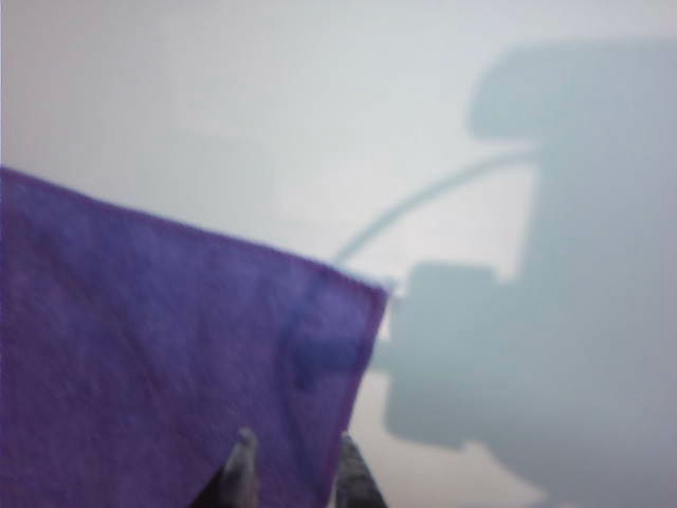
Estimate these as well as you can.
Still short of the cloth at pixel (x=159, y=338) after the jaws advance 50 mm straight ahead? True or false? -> True
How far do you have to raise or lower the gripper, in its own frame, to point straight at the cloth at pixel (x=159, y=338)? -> Down 48 mm
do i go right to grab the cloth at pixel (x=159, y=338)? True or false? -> False
